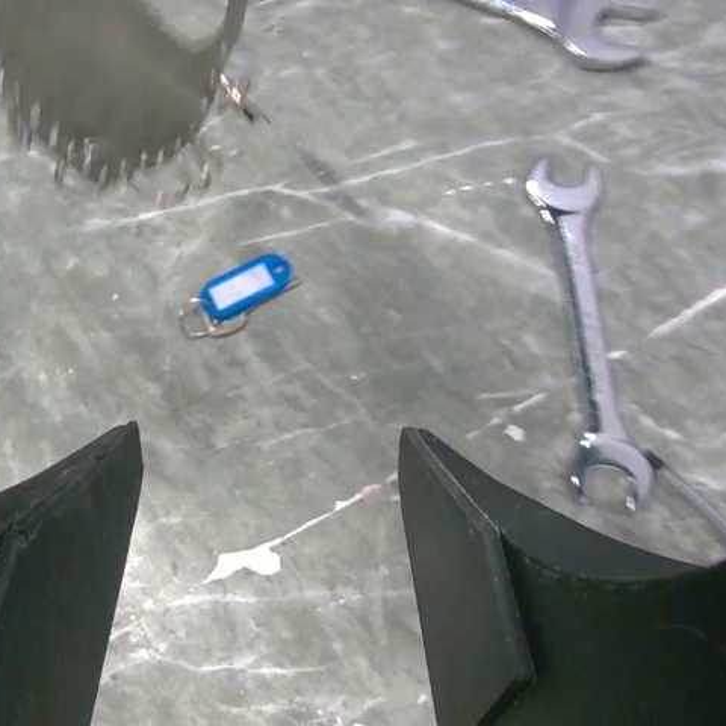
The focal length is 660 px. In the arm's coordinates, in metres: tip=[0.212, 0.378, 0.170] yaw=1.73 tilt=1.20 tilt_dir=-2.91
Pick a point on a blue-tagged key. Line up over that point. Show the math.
Blue-tagged key: at (242, 288)
Going straight down, the gripper lands at: (340, 511)
Gap right in the picture: about -0.046 m
Gap up in the picture: about 0.109 m
Picture right, in the arm's axes = (cos(yaw), sin(yaw)) = (cos(1.73), sin(1.73)) = (-0.159, 0.987)
Picture up, in the arm's axes = (-sin(yaw), cos(yaw)) = (-0.987, -0.159)
Move = gap right * picture right + gap up * picture up = -0.046 * (-0.159, 0.987) + 0.109 * (-0.987, -0.159) = (-0.100, -0.063) m
Goal = tip + move = (0.212, 0.378) + (-0.100, -0.063) = (0.112, 0.315) m
Length of the move = sqrt((-0.100)^2 + (-0.063)^2) = 0.118 m
Lined up before the move (within 0.02 m)? 0.118 >= 0.02, so no
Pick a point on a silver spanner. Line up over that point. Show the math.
Silver spanner: at (607, 449)
Going straight down, the gripper lands at: (340, 511)
Gap right in the picture: about 0.115 m
Gap up in the picture: about 0.024 m
Picture right, in the arm's axes = (cos(yaw), sin(yaw)) = (cos(1.73), sin(1.73)) = (-0.159, 0.987)
Picture up, in the arm's axes = (-sin(yaw), cos(yaw)) = (-0.987, -0.159)
Move = gap right * picture right + gap up * picture up = 0.115 * (-0.159, 0.987) + 0.024 * (-0.987, -0.159) = (-0.042, 0.110) m
Goal = tip + move = (0.212, 0.378) + (-0.042, 0.110) = (0.170, 0.488) m
Length of the move = sqrt((-0.042)^2 + 0.110^2) = 0.118 m
Lined up before the move (within 0.02 m)? 0.118 >= 0.02, so no
